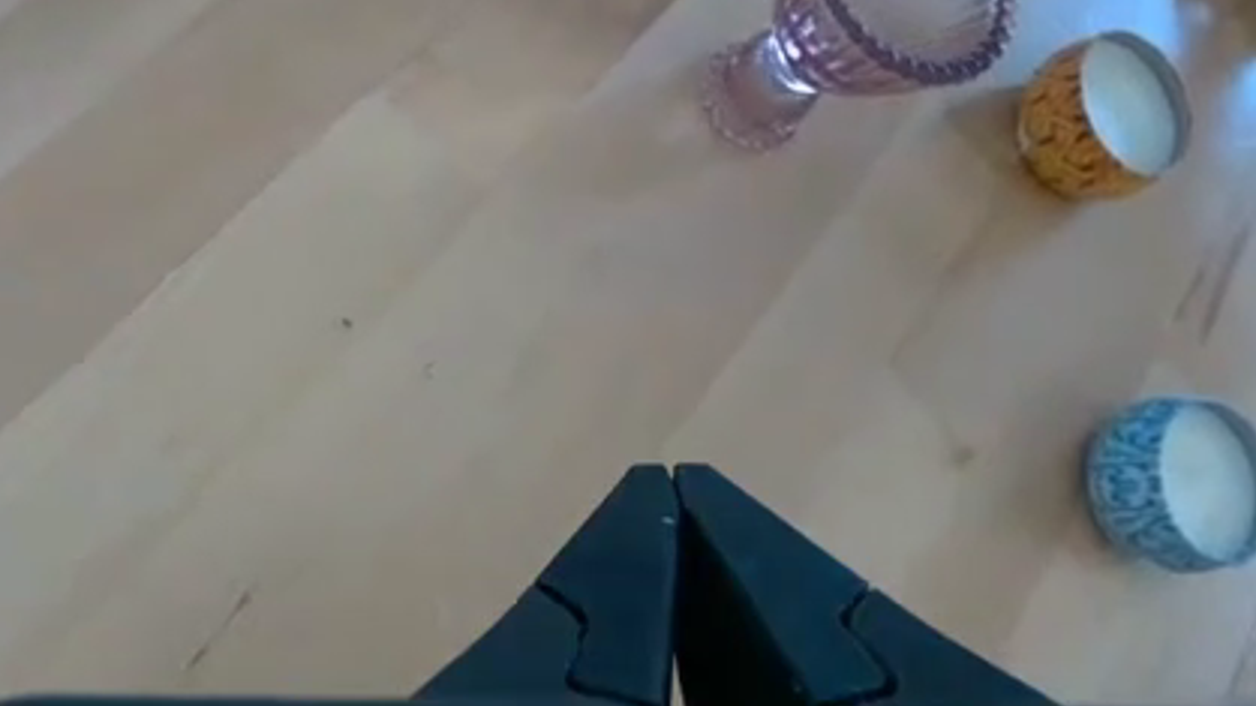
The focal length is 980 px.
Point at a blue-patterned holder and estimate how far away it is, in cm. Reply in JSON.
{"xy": [1122, 452], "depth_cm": 34.2}
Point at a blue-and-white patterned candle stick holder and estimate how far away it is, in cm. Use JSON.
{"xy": [1182, 491], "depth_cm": 33.2}
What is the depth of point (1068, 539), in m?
0.354
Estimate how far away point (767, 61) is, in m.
0.312
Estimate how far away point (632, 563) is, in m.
0.079
